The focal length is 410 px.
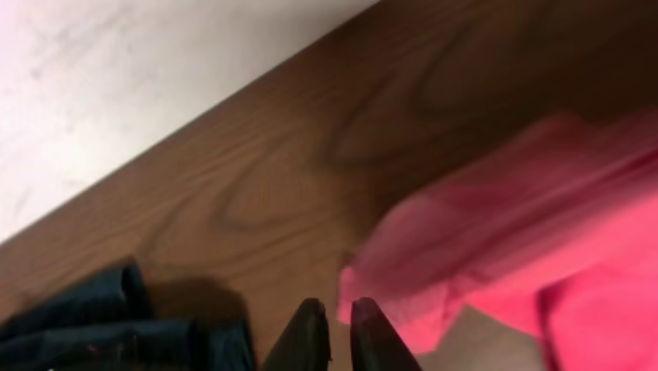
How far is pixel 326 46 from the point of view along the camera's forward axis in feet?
1.25

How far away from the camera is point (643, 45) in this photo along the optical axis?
0.31 m

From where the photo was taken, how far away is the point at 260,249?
0.36 metres

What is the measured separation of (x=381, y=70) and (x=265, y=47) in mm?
104

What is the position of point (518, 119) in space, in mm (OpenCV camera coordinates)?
(152, -53, 326)

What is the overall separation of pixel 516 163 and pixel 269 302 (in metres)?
0.23

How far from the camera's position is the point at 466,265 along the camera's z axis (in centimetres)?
31.1

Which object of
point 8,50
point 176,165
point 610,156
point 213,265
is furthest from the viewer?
point 176,165

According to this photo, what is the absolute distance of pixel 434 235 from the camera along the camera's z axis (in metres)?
0.32

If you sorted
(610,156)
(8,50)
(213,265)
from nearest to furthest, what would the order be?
(8,50), (610,156), (213,265)

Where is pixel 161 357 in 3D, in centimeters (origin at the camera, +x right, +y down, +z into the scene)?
(-12.5, 12.8, 31.3)

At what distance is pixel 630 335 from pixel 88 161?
18.26 inches

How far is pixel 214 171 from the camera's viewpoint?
38.9 cm

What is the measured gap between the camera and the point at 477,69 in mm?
341

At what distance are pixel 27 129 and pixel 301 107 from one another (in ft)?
0.71

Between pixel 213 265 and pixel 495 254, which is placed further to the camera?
pixel 213 265

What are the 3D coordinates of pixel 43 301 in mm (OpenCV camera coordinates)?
(-275, 112, 406)

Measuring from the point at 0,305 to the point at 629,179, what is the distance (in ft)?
1.90

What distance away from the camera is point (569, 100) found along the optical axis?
12.50 inches

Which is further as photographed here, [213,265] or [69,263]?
[69,263]

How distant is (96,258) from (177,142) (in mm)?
137

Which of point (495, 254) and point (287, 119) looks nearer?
point (495, 254)

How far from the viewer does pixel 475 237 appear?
313mm
